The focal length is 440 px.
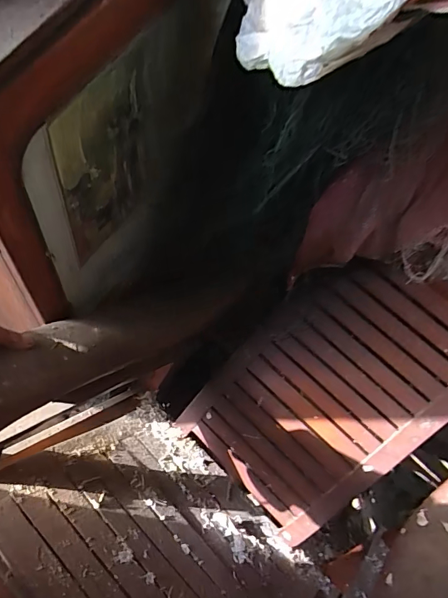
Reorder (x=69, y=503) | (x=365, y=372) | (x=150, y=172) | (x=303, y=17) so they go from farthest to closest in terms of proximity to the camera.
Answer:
(x=365, y=372), (x=150, y=172), (x=69, y=503), (x=303, y=17)

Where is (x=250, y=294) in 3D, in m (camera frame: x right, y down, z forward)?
(0.042, 0.011, 0.890)

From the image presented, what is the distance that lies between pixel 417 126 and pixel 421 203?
0.12 metres

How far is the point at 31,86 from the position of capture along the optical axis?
433mm

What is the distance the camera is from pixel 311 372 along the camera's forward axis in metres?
0.85

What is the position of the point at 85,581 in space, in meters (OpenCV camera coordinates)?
(-0.201, 0.412, 0.530)

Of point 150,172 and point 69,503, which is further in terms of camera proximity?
point 150,172

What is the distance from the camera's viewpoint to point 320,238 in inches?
29.77

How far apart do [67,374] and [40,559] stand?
0.899 feet

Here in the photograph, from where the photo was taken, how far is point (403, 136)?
25.03 inches

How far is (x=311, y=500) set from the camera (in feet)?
2.67

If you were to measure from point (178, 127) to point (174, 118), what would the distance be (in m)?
0.01

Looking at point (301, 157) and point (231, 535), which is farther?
point (231, 535)

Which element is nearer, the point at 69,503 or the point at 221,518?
the point at 69,503

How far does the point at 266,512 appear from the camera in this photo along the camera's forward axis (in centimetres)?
85.5

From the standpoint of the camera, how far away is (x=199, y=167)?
0.74 metres

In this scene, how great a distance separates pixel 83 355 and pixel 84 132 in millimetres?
268

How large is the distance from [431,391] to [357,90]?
491 mm

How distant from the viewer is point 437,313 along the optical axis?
0.80 meters

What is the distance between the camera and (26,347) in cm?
54.5

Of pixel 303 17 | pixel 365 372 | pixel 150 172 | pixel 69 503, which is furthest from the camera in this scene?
pixel 365 372

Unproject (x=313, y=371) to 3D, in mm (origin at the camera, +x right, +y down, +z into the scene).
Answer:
(161, 153, 854)

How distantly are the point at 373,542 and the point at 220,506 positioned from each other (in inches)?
11.74
